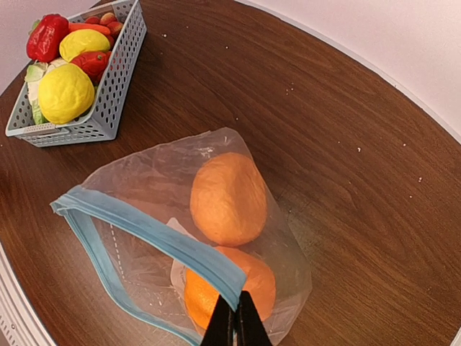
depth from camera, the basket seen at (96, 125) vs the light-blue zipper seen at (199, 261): farther
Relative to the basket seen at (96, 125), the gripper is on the right.
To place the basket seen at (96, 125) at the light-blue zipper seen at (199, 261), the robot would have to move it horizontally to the right in the image.
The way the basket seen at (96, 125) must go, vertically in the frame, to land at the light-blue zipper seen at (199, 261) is down.
